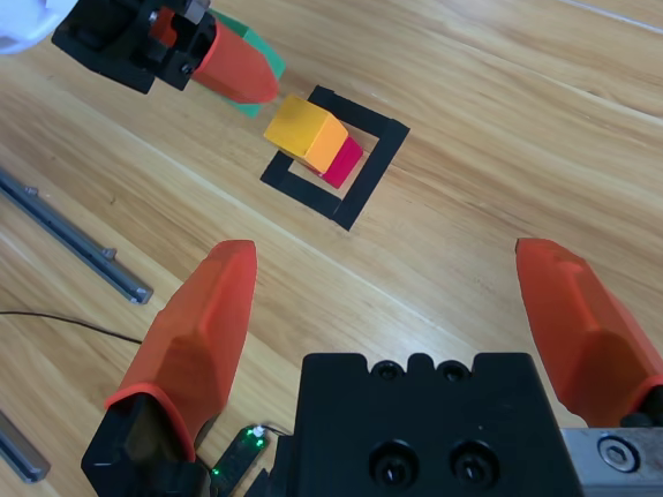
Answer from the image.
object width the yellow cube	5.2 centimeters
